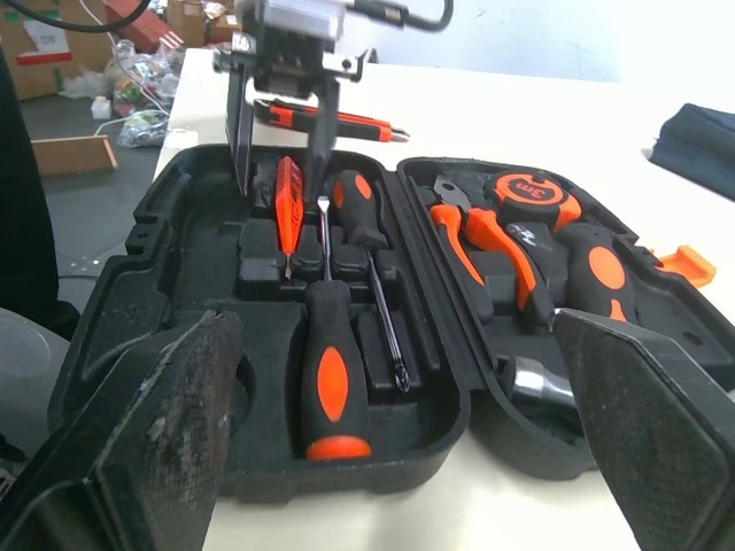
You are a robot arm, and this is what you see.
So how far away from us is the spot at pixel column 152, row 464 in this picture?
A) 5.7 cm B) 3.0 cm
A)
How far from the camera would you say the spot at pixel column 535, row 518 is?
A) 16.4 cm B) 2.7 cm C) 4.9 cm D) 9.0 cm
A)
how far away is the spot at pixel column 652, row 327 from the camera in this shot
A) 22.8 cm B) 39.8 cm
A)
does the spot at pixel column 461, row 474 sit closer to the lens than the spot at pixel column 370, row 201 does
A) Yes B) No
A)
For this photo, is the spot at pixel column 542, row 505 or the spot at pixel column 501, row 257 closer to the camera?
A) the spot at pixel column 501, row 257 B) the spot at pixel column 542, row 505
B)
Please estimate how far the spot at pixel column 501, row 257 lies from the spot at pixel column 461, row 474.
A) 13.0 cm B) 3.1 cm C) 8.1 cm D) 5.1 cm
A)
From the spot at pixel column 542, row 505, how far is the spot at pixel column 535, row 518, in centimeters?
0.6 cm
